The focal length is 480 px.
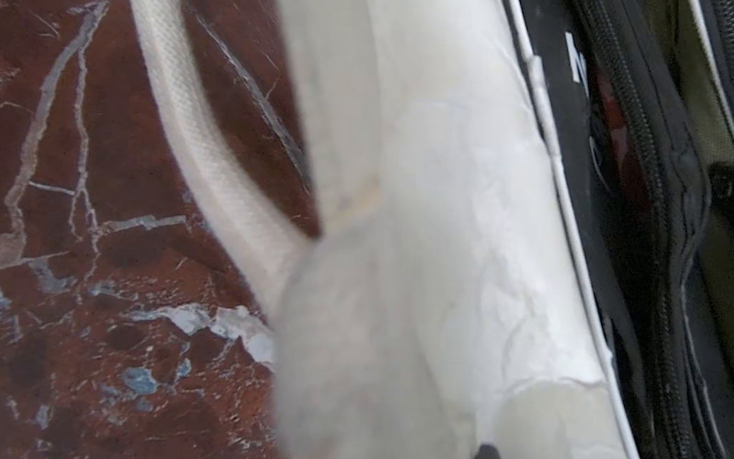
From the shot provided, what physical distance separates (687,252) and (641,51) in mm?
59

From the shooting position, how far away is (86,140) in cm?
19.3

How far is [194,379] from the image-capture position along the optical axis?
0.620 feet

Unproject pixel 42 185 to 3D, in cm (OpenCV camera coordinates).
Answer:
(-10.6, -1.5, 18.7)

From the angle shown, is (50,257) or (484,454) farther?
(50,257)

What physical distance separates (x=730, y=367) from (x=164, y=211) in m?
0.212

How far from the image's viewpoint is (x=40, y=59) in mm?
194

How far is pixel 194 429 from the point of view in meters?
0.186

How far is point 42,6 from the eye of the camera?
0.197 meters

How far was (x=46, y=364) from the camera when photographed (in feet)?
0.584

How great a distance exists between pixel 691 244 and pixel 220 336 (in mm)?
166

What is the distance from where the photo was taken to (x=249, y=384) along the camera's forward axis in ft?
0.635

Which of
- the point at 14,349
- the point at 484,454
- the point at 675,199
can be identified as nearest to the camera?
the point at 484,454

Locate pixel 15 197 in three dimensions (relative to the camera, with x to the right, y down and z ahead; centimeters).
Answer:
(-11.2, -1.1, 18.4)

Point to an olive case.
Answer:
[723, 296]

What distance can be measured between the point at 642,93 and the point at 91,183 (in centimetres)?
18.9

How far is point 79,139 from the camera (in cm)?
19.3

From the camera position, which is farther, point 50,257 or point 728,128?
point 50,257
